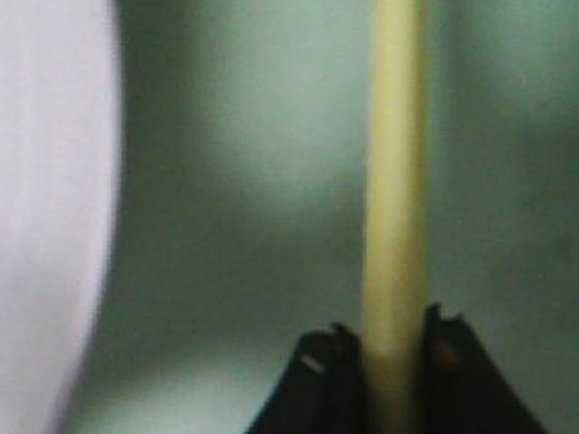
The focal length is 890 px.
At what distance from the camera does the spot at (400, 153) appear?
0.111 m
From where this photo was taken, how far away is the spot at (255, 60)?
0.138 m
Find the distance between the spot at (40, 28) and the camera.
0.125 m
If I drew a straight line from the spot at (458, 137) to the spot at (532, 255), how long would it be?
0.022 m
Could you estimate how far the spot at (532, 255) is from the camera?
0.140 m
quick q: the spot at (490, 220) under 0.21 m from the cam? Answer yes or no.
Yes
How far is the spot at (40, 28) located from the spot at (0, 51)?
0.011 m
Roughly how far is the spot at (400, 153) from the spot at (490, 220) in the actual scene?
0.034 m
